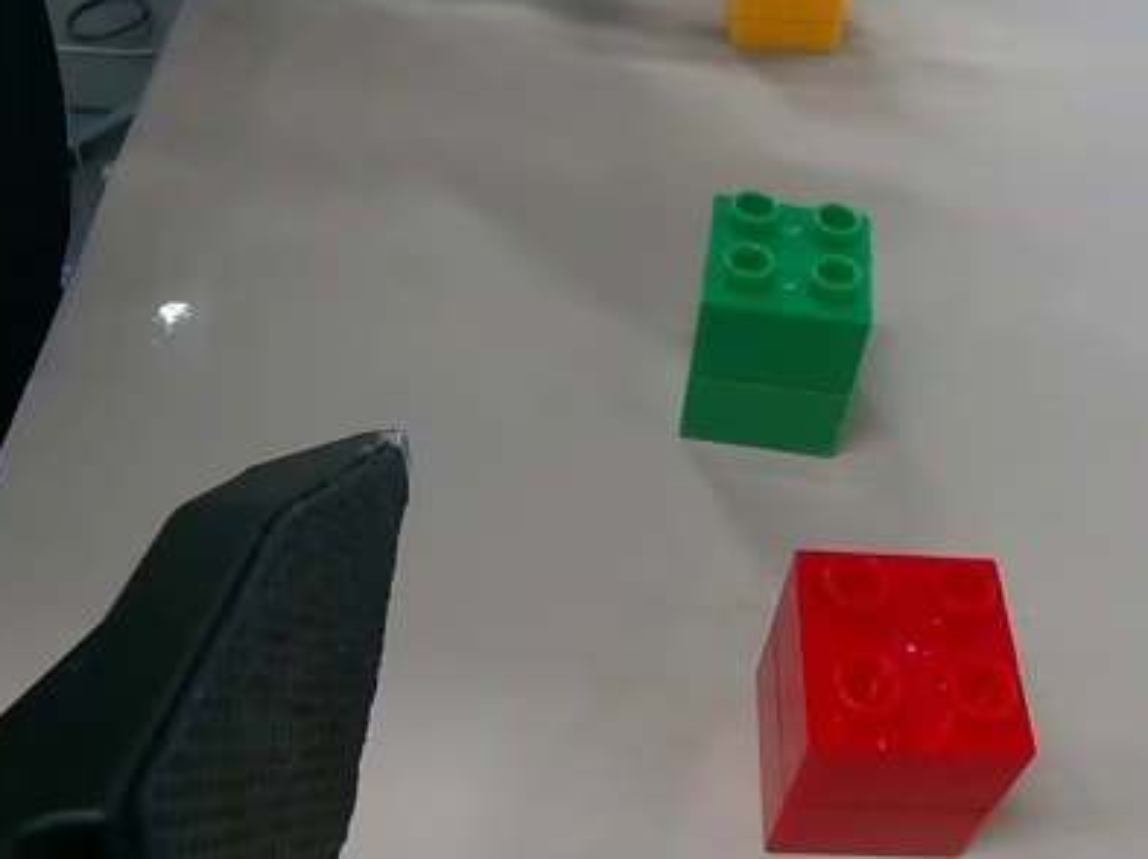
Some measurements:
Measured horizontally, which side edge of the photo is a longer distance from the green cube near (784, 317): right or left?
left
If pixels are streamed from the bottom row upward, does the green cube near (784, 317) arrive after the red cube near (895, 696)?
yes
